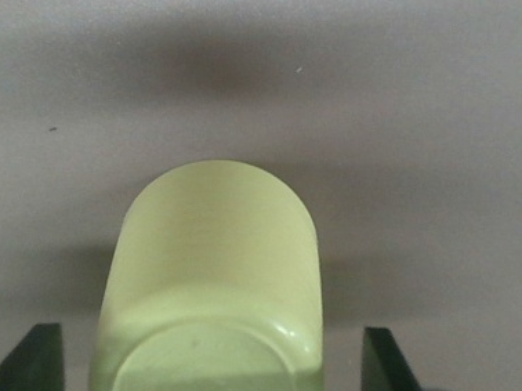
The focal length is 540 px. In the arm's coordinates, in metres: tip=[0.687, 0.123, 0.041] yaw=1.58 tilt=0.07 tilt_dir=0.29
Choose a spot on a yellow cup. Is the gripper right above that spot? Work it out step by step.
Yellow cup: pixel (209, 326)
Where the gripper would land: (218, 341)
Offset right in the image ≈ 0.000 m
Offset up in the image ≈ 0.028 m
Image right, in the arm's axes = (cos(yaw), sin(yaw)) = (cos(1.58), sin(1.58)) = (-0.009, 1.000)
Image up, in the arm's axes = (-sin(yaw), cos(yaw)) = (-1.000, -0.009)
Move = offset right * image right + offset up * image up = 0.000 * (-0.009, 1.000) + 0.028 * (-1.000, -0.009) = (-0.028, 0.000) m
Target = tip + move = (0.687, 0.123) + (-0.028, 0.000) = (0.659, 0.123) m
Length of the move = sqrt((-0.028)^2 + 0.000^2) = 0.028 m
Lined up (within 0.02 m)? 0.028 >= 0.02, so no
